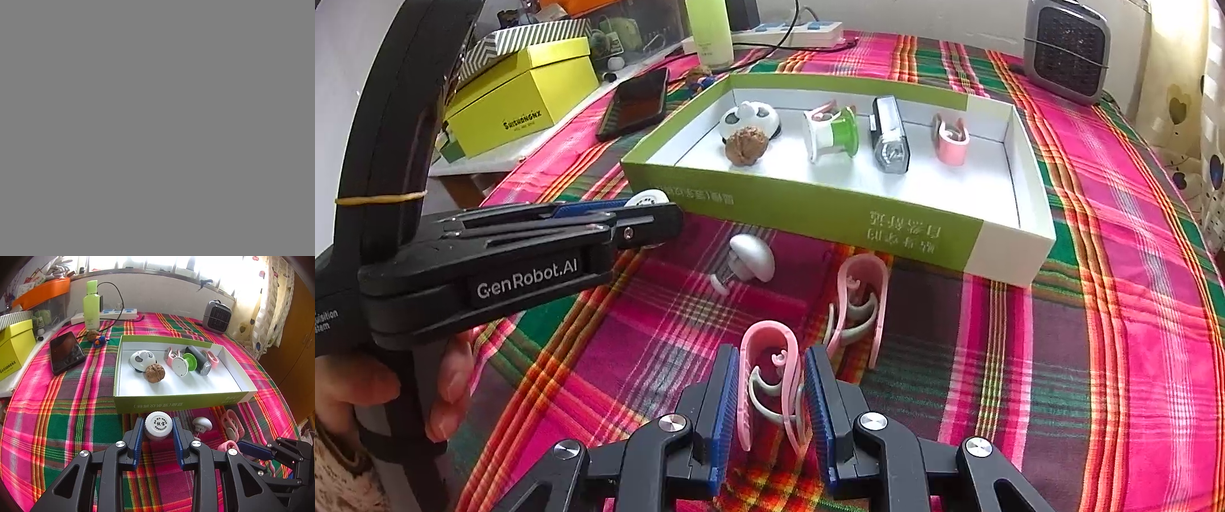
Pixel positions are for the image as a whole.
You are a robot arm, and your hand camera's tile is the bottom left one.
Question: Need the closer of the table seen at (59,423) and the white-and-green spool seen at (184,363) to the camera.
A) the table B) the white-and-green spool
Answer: A

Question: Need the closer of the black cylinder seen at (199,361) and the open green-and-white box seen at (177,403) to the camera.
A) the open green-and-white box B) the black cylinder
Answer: A

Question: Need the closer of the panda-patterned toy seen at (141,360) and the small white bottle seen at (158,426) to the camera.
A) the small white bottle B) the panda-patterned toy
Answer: A

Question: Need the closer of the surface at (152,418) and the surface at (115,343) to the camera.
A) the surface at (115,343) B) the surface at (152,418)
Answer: B

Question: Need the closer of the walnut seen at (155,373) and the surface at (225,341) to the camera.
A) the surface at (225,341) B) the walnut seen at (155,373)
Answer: B

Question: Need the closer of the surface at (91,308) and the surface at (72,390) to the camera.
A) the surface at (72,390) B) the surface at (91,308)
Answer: A

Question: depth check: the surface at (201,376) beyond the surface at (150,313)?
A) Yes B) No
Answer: B

